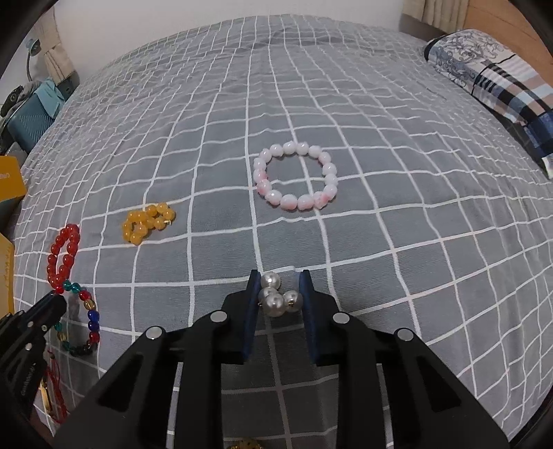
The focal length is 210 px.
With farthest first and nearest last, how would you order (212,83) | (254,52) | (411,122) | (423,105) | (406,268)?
(254,52) → (212,83) → (423,105) → (411,122) → (406,268)

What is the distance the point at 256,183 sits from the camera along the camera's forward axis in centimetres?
16.4

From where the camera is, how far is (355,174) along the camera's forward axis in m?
0.172

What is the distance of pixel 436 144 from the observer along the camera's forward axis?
0.197 metres

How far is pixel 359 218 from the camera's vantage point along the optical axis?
0.151m

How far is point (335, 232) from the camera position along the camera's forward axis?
0.480ft

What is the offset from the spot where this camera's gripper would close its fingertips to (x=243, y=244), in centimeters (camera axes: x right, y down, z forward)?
(-2.7, -2.3, 1.3)

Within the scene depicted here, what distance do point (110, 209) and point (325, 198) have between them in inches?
7.95

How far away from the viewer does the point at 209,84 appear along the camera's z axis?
320 millimetres

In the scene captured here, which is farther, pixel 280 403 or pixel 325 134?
pixel 325 134

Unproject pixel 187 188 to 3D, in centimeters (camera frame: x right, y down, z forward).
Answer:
(-8.1, -3.2, 16.9)

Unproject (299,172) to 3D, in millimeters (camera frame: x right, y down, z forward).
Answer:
(14, -44, 173)

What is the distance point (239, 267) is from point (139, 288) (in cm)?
7.9

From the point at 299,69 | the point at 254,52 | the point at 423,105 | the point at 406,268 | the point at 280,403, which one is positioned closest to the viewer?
the point at 280,403

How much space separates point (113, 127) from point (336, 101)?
392 millimetres

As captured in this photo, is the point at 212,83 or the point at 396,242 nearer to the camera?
the point at 396,242

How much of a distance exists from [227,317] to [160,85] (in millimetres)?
546

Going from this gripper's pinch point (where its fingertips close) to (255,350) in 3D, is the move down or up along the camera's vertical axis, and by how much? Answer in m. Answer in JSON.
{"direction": "down", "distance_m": 0.036}

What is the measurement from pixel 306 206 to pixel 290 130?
0.101 m

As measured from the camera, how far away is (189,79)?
1.167 feet

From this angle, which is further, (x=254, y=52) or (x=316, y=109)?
(x=254, y=52)

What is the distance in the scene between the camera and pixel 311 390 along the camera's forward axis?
95 mm

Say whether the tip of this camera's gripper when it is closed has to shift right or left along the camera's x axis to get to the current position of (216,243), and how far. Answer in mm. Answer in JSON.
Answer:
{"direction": "left", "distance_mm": 47}

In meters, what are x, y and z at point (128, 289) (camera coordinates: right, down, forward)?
(-0.116, 0.048, 0.124)

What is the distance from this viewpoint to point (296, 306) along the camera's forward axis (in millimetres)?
111

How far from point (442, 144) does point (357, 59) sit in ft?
1.274

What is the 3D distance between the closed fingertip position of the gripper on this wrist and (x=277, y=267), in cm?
1.1
